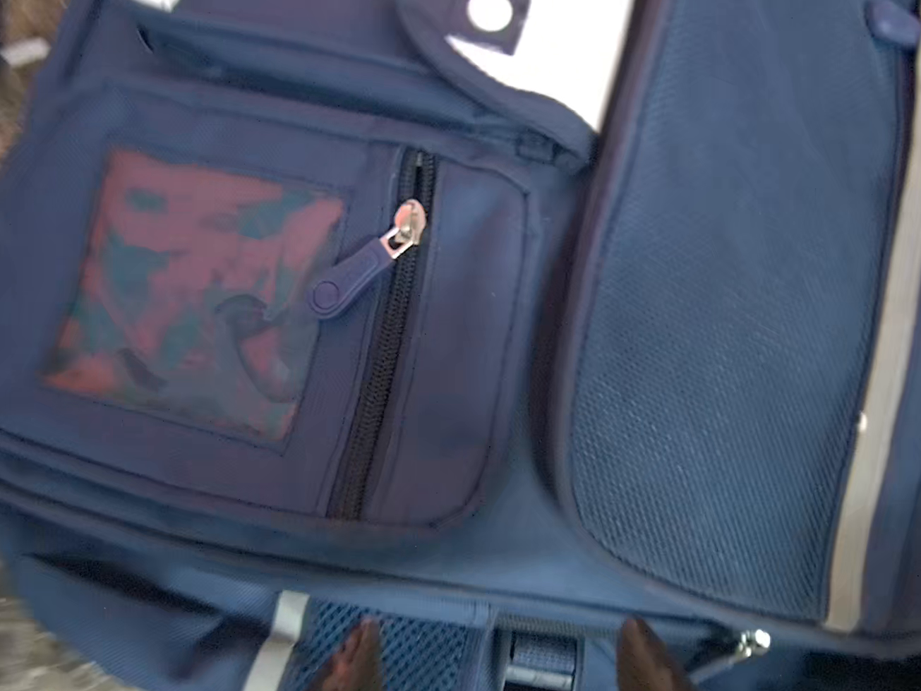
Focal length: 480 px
If the zip at column 416, row 167 were pushed sideways until it fit snugly against the silver reflective strip at column 886, row 376, which way would it travel in the photo, left or right? Answer: Right
If this image were projected onto a thin translucent screen, which side of the zip at column 416, row 167 would the silver reflective strip at column 886, row 376 seem to be on, left or right, to someone standing beside the projector? Answer: Right
